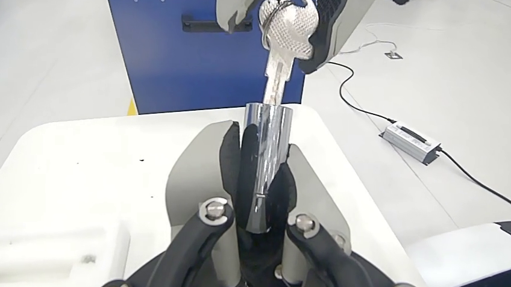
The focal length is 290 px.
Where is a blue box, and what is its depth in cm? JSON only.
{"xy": [182, 62], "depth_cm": 61.9}
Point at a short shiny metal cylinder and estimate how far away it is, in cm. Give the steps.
Pixel: (270, 119)
Edges: (261, 232), (269, 104)
Size in pixels = sqrt((269 - 261)^2 + (232 - 104)^2) = 128 px
Actual size ≈ 4.8 cm
Distance = focal length * actual size / size in pixels = 290 * 4.8 / 128 = 10.9 cm
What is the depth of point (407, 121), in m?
1.720
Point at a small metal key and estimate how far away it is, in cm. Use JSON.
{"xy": [287, 20], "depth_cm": 10.3}
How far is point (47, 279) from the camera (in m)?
0.311
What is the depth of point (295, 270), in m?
0.086
